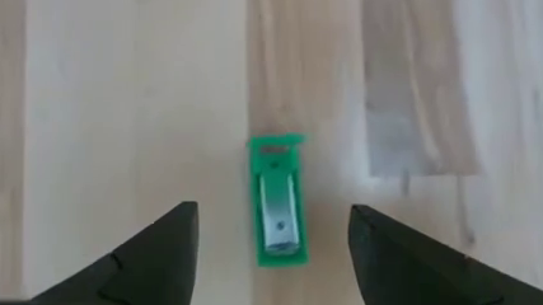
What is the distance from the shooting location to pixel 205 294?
0.151m

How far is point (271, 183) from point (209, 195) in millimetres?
28

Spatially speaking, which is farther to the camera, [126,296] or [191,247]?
[191,247]

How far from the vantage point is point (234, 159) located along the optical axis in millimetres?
154

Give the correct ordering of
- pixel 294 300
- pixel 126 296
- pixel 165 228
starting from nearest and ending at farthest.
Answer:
pixel 126 296 → pixel 165 228 → pixel 294 300

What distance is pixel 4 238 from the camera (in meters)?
0.151

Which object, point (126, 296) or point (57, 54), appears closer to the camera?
point (126, 296)

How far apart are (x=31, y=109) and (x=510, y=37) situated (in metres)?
0.183

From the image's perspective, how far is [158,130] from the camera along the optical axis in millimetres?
154

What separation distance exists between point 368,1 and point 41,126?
0.134 metres

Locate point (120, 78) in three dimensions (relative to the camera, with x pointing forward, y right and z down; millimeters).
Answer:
(155, -59, -29)

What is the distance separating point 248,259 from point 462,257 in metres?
0.088

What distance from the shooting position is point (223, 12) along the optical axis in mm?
157

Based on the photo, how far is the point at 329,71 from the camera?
0.156m

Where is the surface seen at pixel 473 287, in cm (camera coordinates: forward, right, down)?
(6.7, 3.1, 2.1)

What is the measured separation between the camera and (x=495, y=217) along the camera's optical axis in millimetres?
154

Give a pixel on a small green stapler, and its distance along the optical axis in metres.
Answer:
[280, 214], 0.136 metres

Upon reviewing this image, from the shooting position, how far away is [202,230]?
0.152 meters
